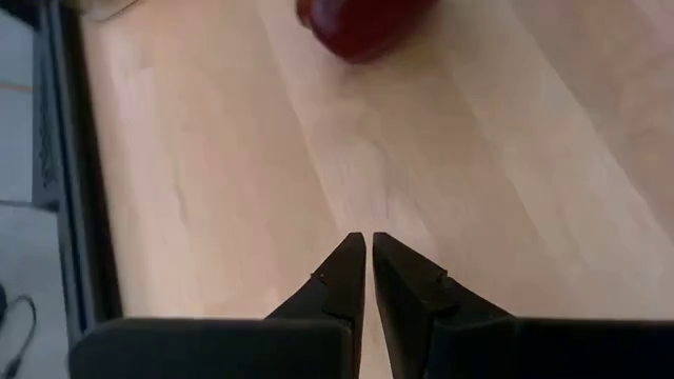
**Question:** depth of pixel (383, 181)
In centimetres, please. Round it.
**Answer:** 19

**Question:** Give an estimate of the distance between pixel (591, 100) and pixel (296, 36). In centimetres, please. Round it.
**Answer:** 18

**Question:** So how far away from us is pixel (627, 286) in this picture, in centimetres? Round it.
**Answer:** 15

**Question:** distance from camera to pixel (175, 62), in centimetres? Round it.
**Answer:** 26

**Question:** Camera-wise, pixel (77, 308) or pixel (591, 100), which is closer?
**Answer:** pixel (591, 100)

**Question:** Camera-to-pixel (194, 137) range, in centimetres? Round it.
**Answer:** 24

